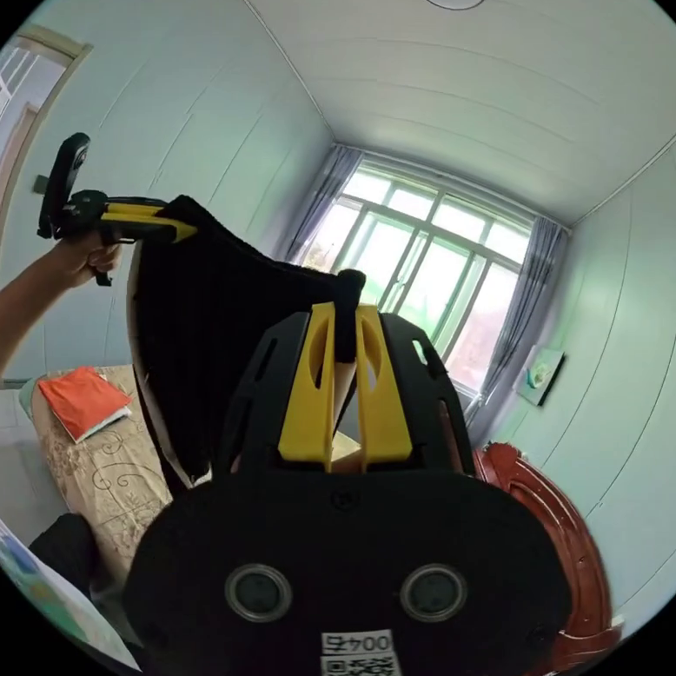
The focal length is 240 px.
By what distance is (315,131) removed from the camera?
2946 mm

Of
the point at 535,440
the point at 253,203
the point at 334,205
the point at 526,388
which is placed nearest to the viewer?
the point at 535,440

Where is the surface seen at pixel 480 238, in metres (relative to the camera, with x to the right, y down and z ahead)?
(2.008, -1.375, 2.904)

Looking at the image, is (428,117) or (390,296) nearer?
(428,117)

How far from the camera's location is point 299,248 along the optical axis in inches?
142.23

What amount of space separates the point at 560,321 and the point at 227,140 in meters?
4.329

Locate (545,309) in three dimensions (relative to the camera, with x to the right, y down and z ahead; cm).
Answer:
(268.1, -31.3, 246.6)

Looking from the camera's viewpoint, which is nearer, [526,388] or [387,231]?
[526,388]

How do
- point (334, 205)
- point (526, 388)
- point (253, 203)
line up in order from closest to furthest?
point (526, 388)
point (253, 203)
point (334, 205)

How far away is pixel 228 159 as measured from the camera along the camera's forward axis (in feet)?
7.226

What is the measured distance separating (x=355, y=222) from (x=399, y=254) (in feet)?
2.813

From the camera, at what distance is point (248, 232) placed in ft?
9.980

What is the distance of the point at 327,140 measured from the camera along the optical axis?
10.610 feet

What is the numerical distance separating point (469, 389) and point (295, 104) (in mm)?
4599

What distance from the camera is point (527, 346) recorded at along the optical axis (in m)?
2.580

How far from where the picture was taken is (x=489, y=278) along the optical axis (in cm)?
289.2

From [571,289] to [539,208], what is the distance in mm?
1283

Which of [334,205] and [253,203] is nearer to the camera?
[253,203]

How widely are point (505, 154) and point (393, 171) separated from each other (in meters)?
1.757

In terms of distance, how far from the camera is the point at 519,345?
262.6 centimetres

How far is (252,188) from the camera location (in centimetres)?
271.6

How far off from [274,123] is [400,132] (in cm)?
170.3

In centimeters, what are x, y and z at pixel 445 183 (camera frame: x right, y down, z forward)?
(154.8, -222.3, 290.6)
